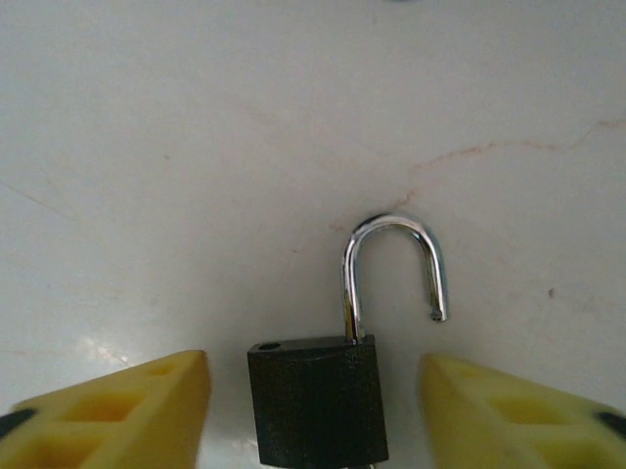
What is the direct line distance between the padlock at 318,405 and the point at 617,277? A rough figure will do.
about 8 centimetres
which is deeper the point at 131,332 or the padlock at 318,405
the point at 131,332
how far away is the point at 89,121 from the camera in this shot
A rough figure will do.
about 11 centimetres
How far into the scene is the point at 617,277, counting from the camera? A rough figure will do.
about 10 centimetres
